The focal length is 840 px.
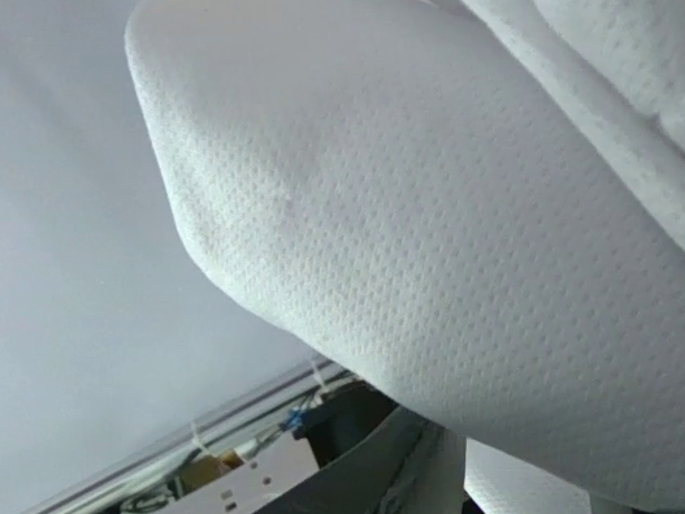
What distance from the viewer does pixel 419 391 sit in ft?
0.312

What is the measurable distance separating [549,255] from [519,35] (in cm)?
2.4

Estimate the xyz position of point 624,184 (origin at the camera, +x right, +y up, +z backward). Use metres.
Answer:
(0.029, 0.008, -0.083)

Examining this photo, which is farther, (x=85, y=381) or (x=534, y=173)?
(x=85, y=381)

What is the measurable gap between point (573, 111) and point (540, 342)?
0.079 feet

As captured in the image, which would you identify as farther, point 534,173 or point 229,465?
point 229,465

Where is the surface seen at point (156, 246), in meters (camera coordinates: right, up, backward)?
(-0.169, 0.009, -0.853)

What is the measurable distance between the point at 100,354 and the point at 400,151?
870 millimetres

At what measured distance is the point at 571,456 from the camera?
0.283 ft

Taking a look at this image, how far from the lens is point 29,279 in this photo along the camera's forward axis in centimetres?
83.6

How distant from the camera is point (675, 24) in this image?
0.073 meters

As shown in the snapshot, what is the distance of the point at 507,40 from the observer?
0.090 m

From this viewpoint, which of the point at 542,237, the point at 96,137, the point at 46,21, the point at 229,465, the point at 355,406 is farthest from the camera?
the point at 229,465

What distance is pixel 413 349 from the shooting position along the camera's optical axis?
93 mm

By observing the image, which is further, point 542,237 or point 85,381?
point 85,381

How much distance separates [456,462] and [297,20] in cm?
6.5

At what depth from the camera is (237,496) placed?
614 millimetres

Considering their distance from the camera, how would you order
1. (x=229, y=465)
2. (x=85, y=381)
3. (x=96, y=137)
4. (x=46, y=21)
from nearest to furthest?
(x=46, y=21)
(x=96, y=137)
(x=85, y=381)
(x=229, y=465)

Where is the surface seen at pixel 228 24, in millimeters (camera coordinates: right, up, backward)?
(-14, 30, -115)

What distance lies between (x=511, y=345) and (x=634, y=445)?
0.016m

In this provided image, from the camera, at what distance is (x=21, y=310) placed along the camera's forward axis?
85.7cm

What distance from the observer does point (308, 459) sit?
614 mm

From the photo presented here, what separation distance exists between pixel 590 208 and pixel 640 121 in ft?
0.033
